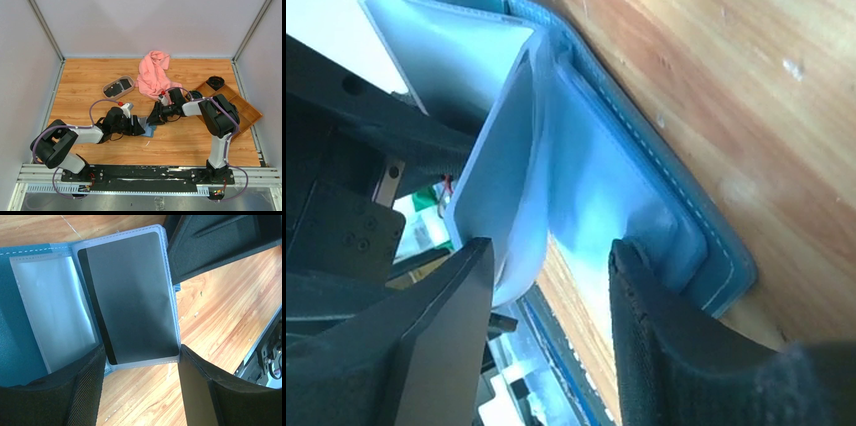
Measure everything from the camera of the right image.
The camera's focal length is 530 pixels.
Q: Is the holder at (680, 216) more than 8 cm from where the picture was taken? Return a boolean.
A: True
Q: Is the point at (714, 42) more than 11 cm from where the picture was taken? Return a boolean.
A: False
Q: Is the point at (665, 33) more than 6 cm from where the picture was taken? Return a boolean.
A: True
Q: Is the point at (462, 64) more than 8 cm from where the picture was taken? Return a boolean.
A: True
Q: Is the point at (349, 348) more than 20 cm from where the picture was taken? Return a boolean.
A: False
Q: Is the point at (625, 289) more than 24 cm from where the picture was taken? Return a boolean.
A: False
